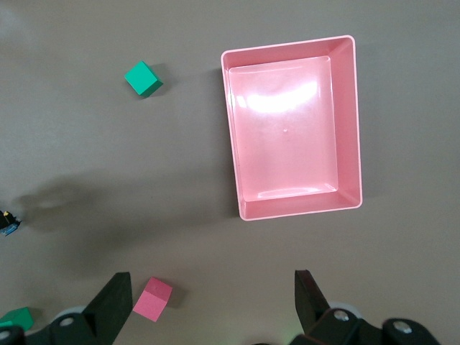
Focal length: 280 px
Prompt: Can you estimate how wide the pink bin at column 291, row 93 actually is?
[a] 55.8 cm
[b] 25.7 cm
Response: b

